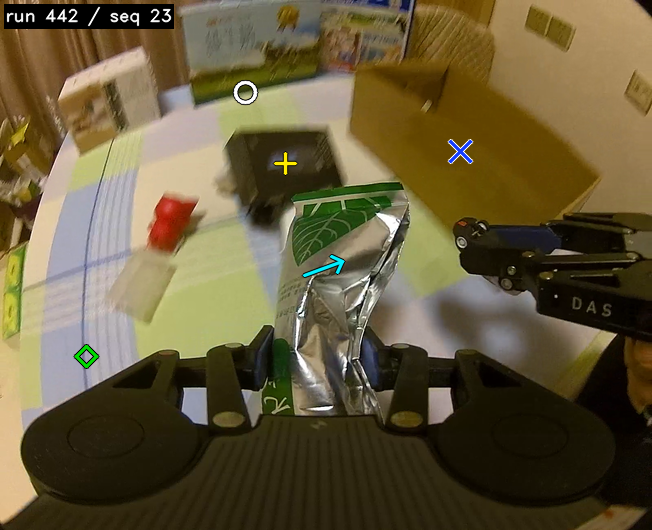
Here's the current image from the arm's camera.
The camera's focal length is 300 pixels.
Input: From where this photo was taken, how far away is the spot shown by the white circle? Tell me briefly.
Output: Looks like 53.8 cm.
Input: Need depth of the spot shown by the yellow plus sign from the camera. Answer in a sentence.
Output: The camera is 31.0 cm from the spot shown by the yellow plus sign.
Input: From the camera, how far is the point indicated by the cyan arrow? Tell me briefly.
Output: Estimated at 13.4 cm.
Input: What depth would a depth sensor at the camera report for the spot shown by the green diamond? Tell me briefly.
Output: Roughly 24.1 cm from the viewpoint.
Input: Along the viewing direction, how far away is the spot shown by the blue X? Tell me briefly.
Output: Maybe 28.4 cm.
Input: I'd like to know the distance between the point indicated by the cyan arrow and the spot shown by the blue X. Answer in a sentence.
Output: I'd say 23.5 cm.
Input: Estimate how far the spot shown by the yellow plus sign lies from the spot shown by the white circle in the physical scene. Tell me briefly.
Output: Around 34.6 cm, point to point.
